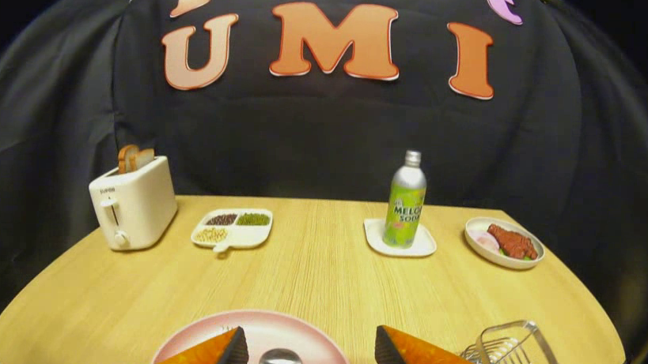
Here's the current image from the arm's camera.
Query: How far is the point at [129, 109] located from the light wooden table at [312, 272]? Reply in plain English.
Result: Somewhere around 97.9 cm.
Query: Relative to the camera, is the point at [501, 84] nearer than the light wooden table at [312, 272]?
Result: No
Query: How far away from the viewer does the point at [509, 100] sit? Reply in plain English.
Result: The camera is 65.2 cm from the point at [509, 100].
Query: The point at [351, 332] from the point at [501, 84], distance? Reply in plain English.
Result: It comes to 89.1 cm.
